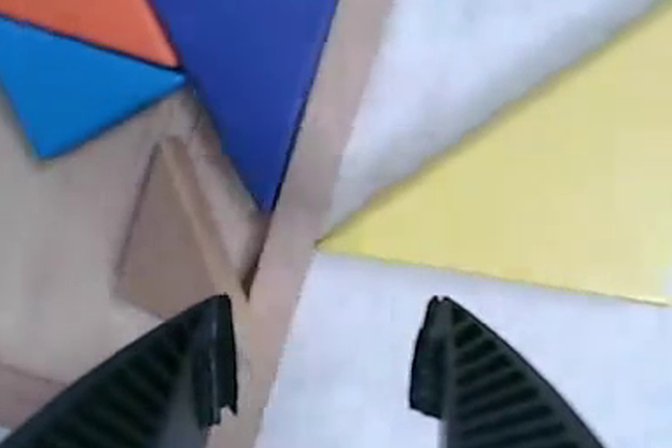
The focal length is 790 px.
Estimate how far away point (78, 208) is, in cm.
16.9
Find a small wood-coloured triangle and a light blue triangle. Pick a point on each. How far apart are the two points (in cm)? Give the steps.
Small wood-coloured triangle: pixel (176, 243), depth ~ 16.7 cm
Light blue triangle: pixel (69, 81), depth ~ 15.8 cm
Difference across the image ~ 3.8 cm
Depth difference = 16.7 - 15.8 = 0.9 cm
Straight-line distance = sqrt(difference across the image**2 + depth difference**2) = sqrt(3.8**2 + 0.9**2) = 3.9 cm
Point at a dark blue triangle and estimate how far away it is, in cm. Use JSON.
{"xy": [241, 34], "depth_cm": 15.0}
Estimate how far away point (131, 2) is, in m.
0.151
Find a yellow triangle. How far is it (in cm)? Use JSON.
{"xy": [576, 174], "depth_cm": 15.0}
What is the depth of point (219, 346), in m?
0.116
